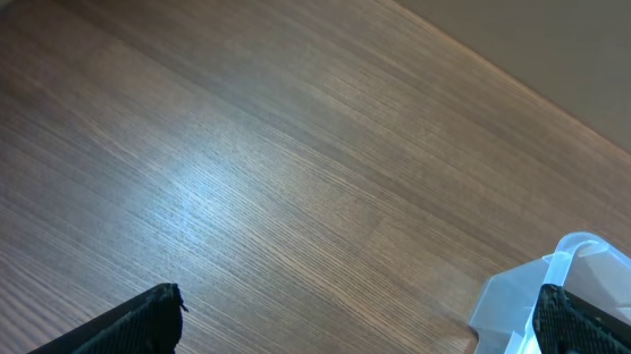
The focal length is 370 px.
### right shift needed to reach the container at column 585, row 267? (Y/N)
Y

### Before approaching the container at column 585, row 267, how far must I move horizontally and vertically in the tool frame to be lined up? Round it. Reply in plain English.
Move the gripper 19cm right and 13cm down.

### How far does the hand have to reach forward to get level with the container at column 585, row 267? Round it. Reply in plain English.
Something like 17cm.

